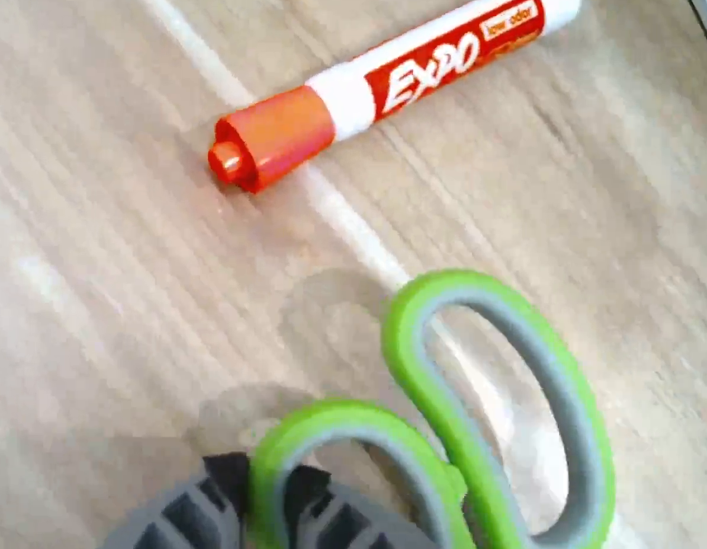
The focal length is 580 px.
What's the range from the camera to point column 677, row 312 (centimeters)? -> The camera is 18.0 cm from point column 677, row 312.
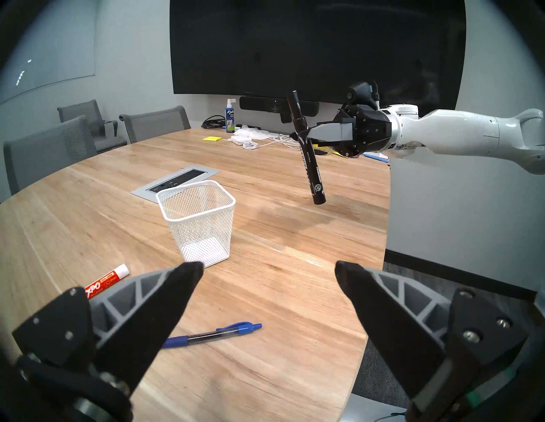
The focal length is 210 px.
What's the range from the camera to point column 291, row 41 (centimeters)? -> The camera is 91.8 cm from point column 291, row 41.
